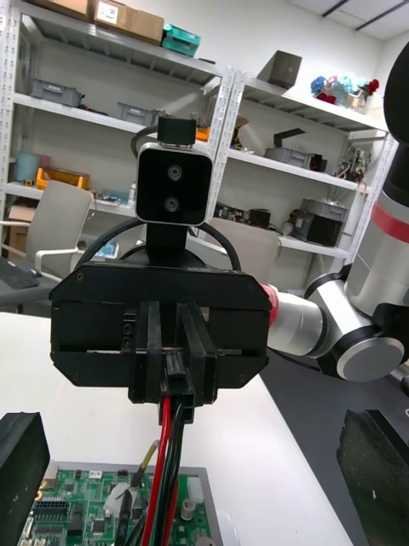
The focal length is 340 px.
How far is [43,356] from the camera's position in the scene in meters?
0.73

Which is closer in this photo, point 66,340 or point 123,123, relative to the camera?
point 66,340

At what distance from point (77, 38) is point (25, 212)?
3.810ft

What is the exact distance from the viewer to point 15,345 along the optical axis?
0.75 metres

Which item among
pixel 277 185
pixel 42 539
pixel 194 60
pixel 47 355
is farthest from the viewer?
pixel 277 185

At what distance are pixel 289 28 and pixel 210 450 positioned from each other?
3084mm

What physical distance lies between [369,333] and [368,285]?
0.165ft

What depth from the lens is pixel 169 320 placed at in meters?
0.18

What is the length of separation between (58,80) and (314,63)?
78.92 inches

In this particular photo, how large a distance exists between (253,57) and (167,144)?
2.93m

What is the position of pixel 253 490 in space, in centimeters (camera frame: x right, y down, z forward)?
(8.3, 35.3, 53.2)

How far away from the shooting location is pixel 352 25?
2.68 metres

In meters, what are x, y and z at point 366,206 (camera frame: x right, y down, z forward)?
(1.342, -0.527, 2.702)

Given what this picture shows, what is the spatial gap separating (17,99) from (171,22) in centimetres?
125.4

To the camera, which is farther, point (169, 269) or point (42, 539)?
point (42, 539)

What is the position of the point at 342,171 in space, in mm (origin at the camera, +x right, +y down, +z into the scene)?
(1146, -816, 2715)

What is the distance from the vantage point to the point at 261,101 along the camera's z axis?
2.59m

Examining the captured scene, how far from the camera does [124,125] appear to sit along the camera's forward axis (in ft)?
7.30

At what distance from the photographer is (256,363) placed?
7.58 inches

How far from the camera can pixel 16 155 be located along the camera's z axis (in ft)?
7.88

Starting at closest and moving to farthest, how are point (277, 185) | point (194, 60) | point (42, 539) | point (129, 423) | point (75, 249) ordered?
point (42, 539) < point (129, 423) < point (75, 249) < point (194, 60) < point (277, 185)

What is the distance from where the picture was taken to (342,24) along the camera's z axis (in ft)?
8.80

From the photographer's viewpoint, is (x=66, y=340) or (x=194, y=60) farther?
(x=194, y=60)
